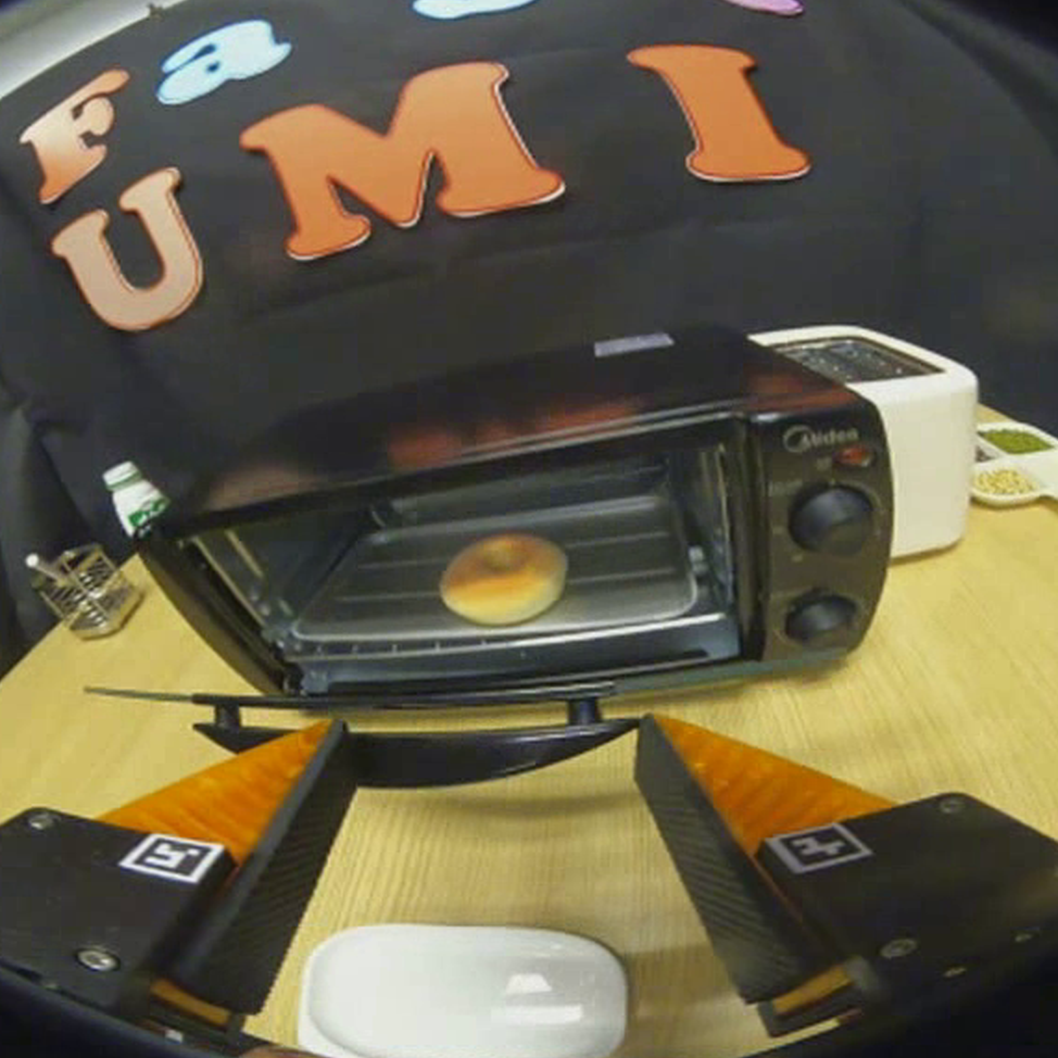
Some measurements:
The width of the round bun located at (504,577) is 0.073 m.
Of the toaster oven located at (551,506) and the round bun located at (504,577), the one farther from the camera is the toaster oven.
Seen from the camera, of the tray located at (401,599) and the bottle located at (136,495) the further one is the bottle.
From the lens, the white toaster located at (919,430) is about 0.297 m away.
